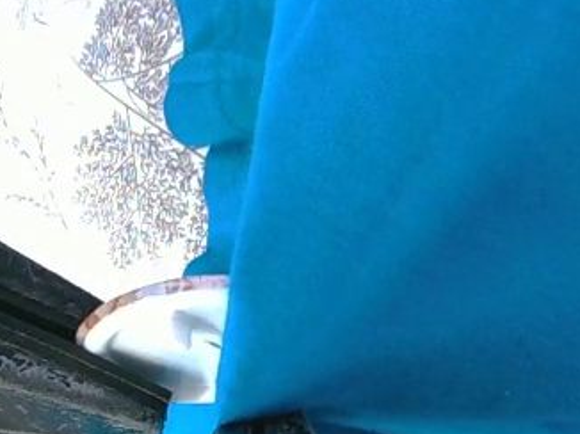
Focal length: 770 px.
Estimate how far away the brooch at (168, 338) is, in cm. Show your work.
Actual span ≈ 2.3 cm
Opposite edges: (77, 338), (221, 338)
Span in the image = 221 - 77 = 144 px
Distance = focal length * actual span / span in the image = 770 * 2.3 / 144 = 12.3 cm
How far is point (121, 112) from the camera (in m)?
0.241
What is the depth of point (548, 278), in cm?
16.3
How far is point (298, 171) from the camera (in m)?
0.145
